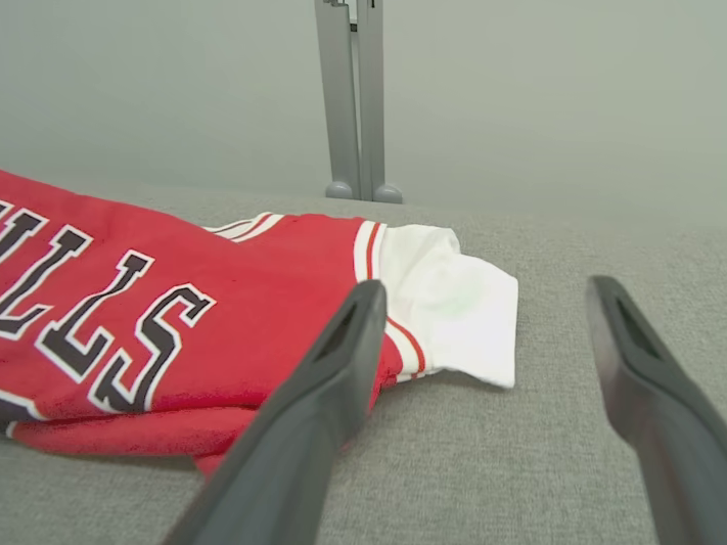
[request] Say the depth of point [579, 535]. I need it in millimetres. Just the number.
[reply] 181
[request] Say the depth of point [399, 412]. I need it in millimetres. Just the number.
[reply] 230
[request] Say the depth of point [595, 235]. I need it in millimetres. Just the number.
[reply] 354
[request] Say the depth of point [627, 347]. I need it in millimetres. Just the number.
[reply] 80
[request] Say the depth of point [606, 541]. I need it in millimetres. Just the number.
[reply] 178
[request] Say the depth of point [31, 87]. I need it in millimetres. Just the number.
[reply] 749
